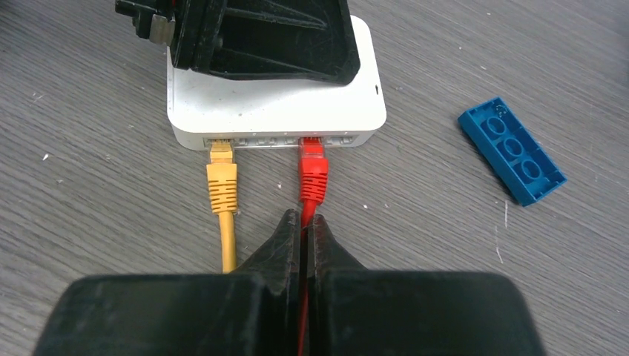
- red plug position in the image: <312, 169>
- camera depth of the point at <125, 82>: 164 mm
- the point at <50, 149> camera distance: 142 mm
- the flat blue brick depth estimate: 197 mm
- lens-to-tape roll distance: can't see any tape roll
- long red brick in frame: no
